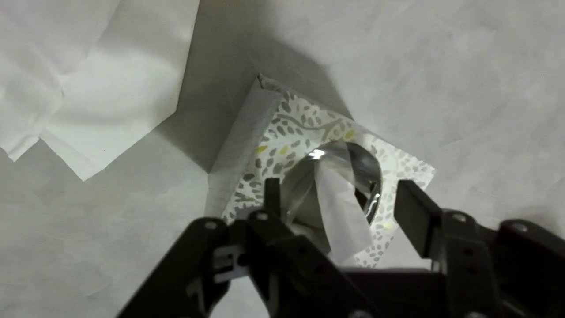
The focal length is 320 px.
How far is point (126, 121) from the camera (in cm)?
28.0
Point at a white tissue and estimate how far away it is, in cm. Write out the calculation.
Position in the image: (346, 225)
Opposite edges: (322, 216), (359, 207)
Span in the image = sqrt((359 - 322)^2 + (216 - 207)^2) = 38 px
Real span: about 2.0 cm
Depth = focal length * real span / span in the image = 320 * 2.0 / 38 = 16.8 cm
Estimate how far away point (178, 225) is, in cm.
32.9
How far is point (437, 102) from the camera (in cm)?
33.0
